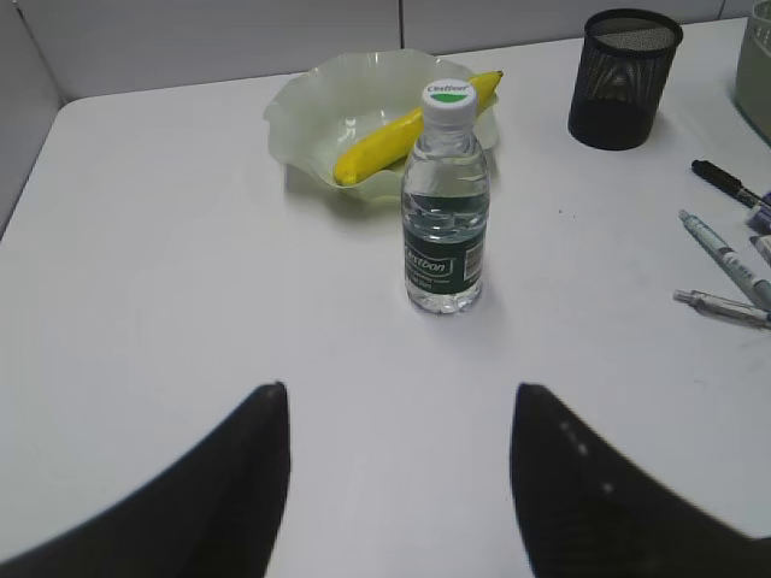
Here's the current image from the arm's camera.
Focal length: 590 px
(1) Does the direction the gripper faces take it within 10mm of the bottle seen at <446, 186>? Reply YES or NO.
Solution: NO
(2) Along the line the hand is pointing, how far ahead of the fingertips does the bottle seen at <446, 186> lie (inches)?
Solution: 9.9in
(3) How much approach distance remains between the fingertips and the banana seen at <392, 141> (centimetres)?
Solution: 44.4cm
